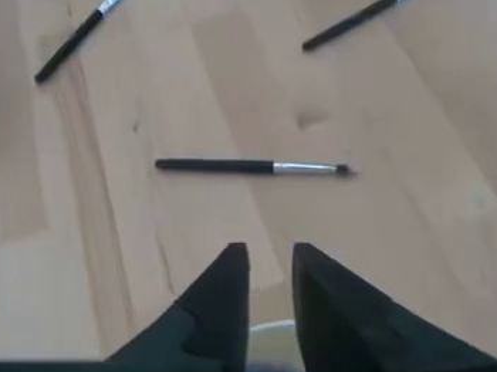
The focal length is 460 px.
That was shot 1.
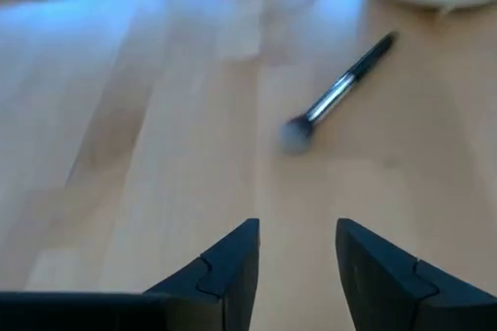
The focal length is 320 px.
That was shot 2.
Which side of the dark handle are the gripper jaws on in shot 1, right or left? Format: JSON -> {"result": "right"}
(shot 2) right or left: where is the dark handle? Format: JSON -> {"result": "right"}
